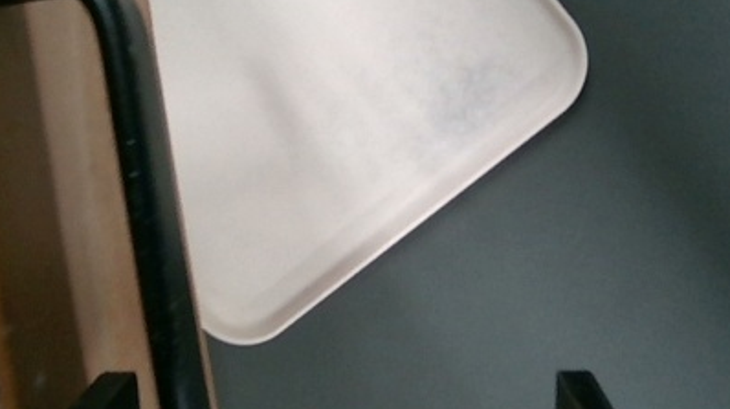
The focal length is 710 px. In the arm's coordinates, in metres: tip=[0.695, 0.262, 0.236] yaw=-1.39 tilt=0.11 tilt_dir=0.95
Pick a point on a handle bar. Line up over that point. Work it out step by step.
Handle bar: at (147, 233)
Spot straight below the gripper: (404, 214)
Gap right in the image ≈ -0.036 m
Gap up in the image ≈ 0.036 m (as if seen from straight overhead; perspective puts the point's pixel below the landing spot)
Image right, in the arm's axes = (cos(yaw), sin(yaw)) = (cos(-1.39), sin(-1.39)) = (0.180, -0.984)
Image up, in the arm's axes = (-sin(yaw), cos(yaw)) = (0.984, 0.180)
Move = gap right * image right + gap up * image up = -0.036 * (0.180, -0.984) + 0.036 * (0.984, 0.180) = (0.029, 0.042) m
New position = tip + move = (0.695, 0.262) + (0.029, 0.042) = (0.724, 0.304) m
Distance to move = sqrt(0.029^2 + 0.042^2) = 0.051 m
Lined up before moving (within 0.02 m)? 0.051 >= 0.02, so no
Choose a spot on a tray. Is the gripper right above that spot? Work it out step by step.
Tray: at (338, 11)
Spot straight below the gripper: (404, 214)
Gap right in the image ≈ -0.034 m
Gap up in the image ≈ 0.113 m
Image right, in the arm's axes = (cos(yaw), sin(yaw)) = (cos(-1.39), sin(-1.39)) = (0.180, -0.984)
Image up, in the arm's axes = (-sin(yaw), cos(yaw)) = (0.984, 0.180)
Move = gap right * image right + gap up * image up = -0.034 * (0.180, -0.984) + 0.113 * (0.984, 0.180) = (0.105, 0.054) m
New position = tip + move = (0.695, 0.262) + (0.105, 0.054) = (0.800, 0.316) m
Distance to move = sqrt(0.105^2 + 0.054^2) = 0.118 m
Lined up (within 0.02 m)? 0.118 >= 0.02, so no
